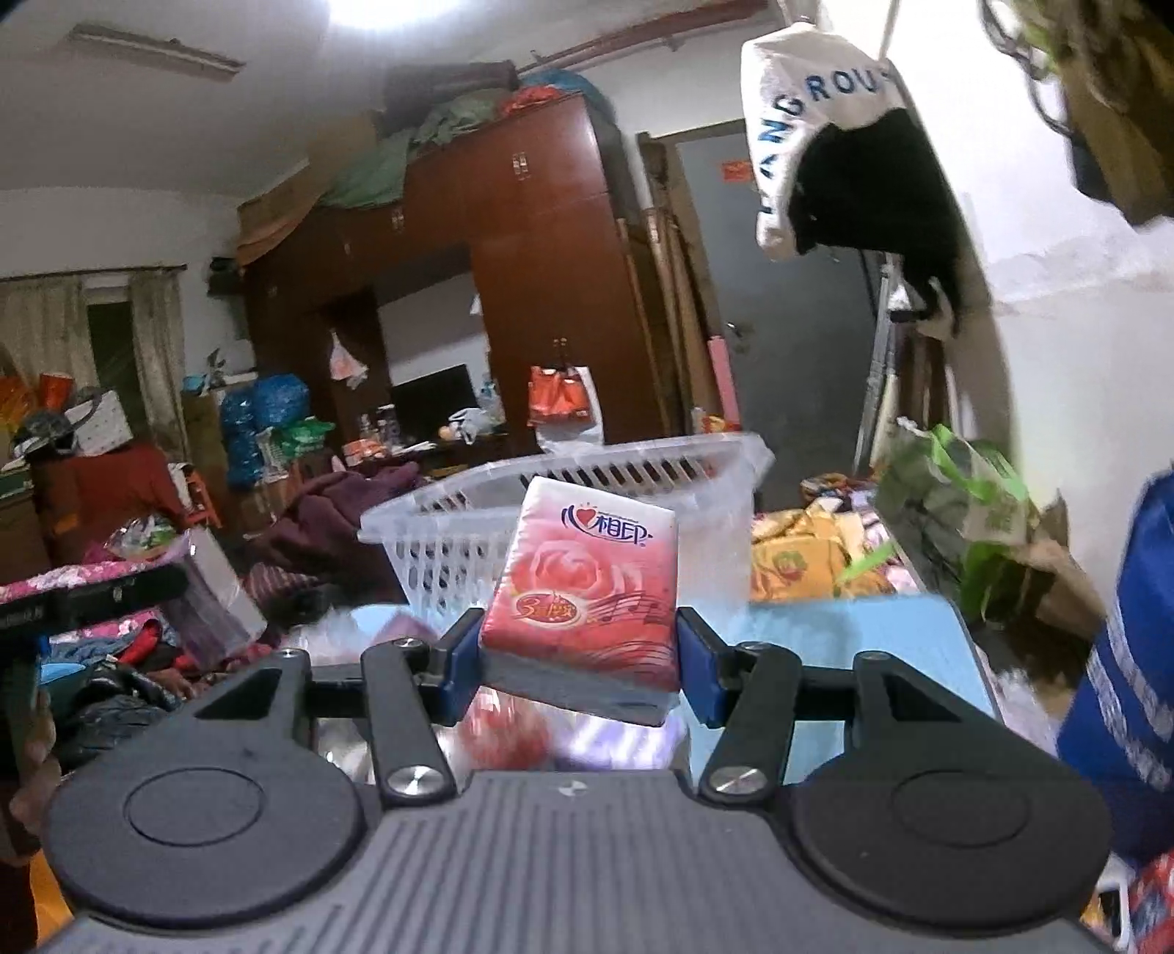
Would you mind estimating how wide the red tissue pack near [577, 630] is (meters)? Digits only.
0.04
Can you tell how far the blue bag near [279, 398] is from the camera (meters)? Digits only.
2.97
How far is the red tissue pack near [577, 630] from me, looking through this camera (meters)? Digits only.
0.12
